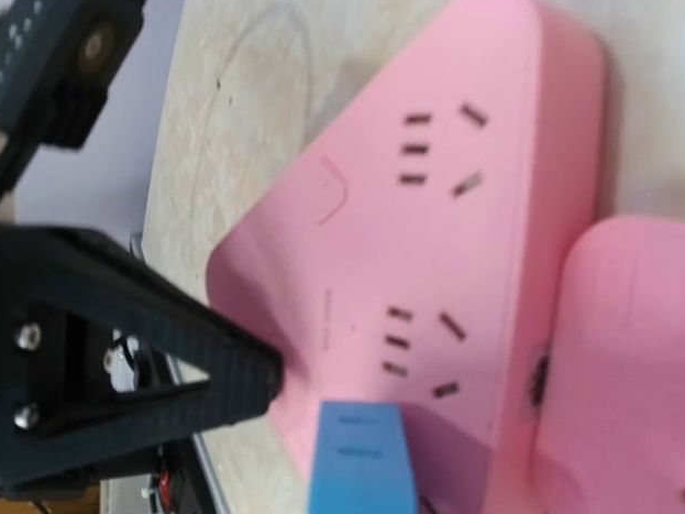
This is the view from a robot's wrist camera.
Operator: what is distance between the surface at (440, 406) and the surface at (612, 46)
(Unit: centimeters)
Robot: About 8.6 centimeters
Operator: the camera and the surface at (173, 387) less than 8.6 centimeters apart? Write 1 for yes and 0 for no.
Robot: 0
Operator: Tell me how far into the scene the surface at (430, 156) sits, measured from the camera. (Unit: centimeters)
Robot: About 11.3 centimeters
